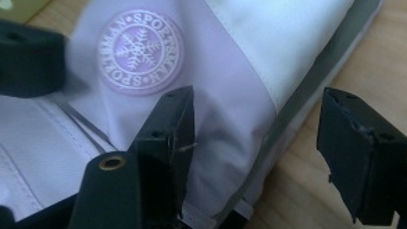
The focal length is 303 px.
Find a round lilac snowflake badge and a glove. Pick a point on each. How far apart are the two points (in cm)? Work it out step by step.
Round lilac snowflake badge: at (141, 53), depth ≈ 8.6 cm
Glove: at (225, 22), depth ≈ 9.3 cm
Gap in the image plane ≈ 2.6 cm
Depth gap = 9.3 − 8.6 = 0.7 cm
Straight-line distance = √(gap in the image plane² + depth gap²) = √(2.6² + 0.7²) = 2.7 cm
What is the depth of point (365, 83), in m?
0.153
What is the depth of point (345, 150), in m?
0.081
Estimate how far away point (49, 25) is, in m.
0.238
